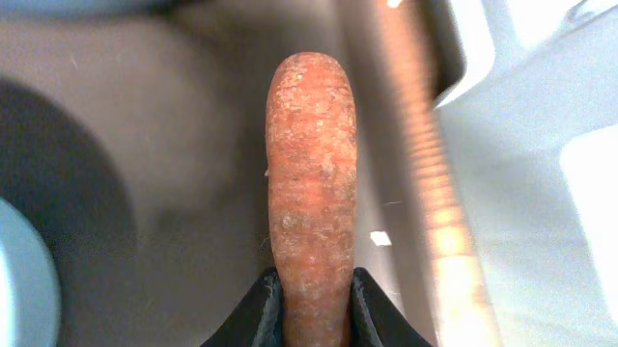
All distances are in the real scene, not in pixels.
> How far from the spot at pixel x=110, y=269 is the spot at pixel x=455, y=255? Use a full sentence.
In the real scene, the spot at pixel x=455, y=255 and the spot at pixel x=110, y=269 are separated by 14.4 cm, point to point.
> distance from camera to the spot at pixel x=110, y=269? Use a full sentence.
Along the camera's viewing axis, the spot at pixel x=110, y=269 is 10.9 cm out.
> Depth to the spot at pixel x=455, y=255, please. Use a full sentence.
The range from the camera to the spot at pixel x=455, y=255 is 14.8 cm.
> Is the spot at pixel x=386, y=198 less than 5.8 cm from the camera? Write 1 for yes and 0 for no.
0
